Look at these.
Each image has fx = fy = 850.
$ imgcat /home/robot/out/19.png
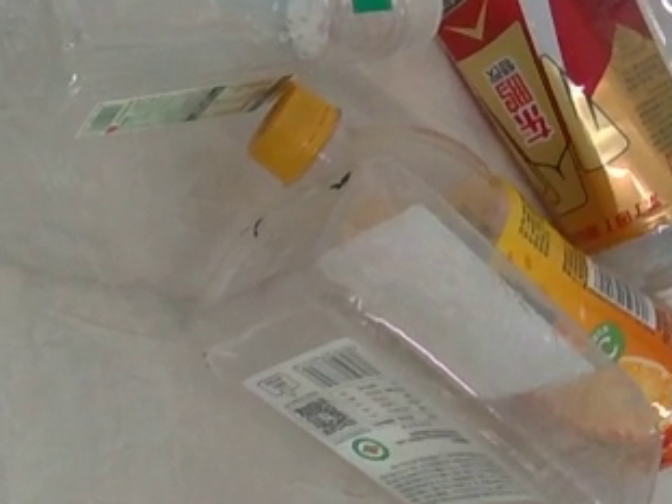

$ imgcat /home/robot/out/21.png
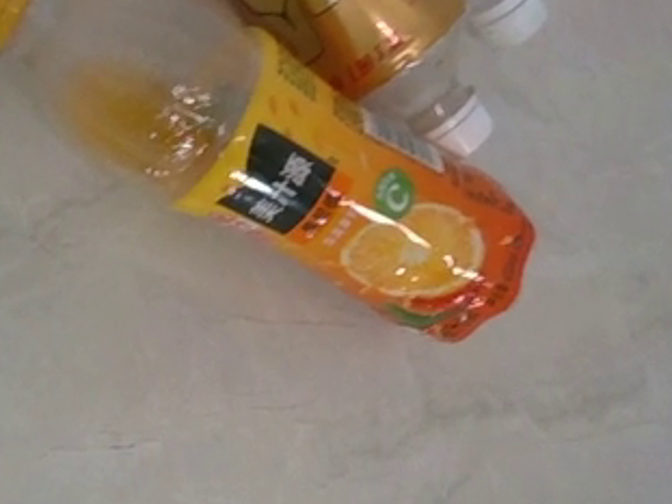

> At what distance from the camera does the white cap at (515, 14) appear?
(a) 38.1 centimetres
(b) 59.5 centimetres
(a)
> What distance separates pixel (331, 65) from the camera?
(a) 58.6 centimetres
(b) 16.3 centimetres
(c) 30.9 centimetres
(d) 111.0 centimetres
(c)
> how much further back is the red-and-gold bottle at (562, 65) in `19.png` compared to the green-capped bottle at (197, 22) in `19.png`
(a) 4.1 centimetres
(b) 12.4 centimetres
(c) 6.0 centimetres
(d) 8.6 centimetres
(d)
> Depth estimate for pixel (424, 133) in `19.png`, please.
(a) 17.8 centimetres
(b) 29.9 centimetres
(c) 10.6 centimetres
(b)
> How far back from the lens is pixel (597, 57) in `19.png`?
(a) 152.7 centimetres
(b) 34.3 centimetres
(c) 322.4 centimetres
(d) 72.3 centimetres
(b)
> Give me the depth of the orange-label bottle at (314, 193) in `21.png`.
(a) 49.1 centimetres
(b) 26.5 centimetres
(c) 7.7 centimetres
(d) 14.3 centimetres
(b)
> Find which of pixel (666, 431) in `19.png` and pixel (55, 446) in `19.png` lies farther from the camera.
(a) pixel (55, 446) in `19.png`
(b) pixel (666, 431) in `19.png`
(b)
